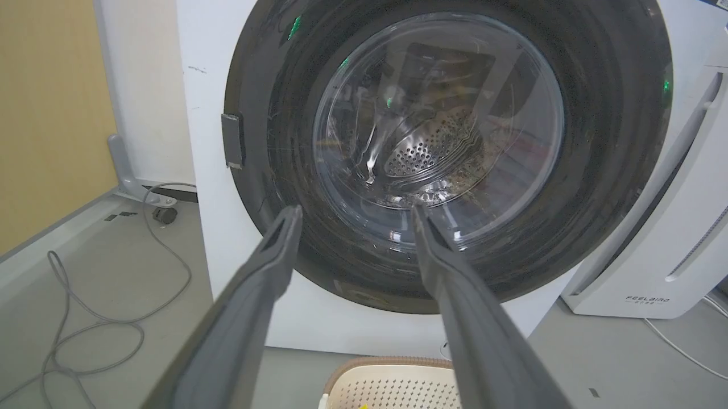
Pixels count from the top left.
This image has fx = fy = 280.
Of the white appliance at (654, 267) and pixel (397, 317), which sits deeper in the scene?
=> white appliance at (654, 267)
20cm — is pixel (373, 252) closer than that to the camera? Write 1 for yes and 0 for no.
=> 0
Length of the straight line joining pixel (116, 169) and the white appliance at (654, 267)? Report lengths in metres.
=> 1.545
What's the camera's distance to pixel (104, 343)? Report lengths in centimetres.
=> 54.2
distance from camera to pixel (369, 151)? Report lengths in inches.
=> 15.6
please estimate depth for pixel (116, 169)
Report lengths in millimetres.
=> 858
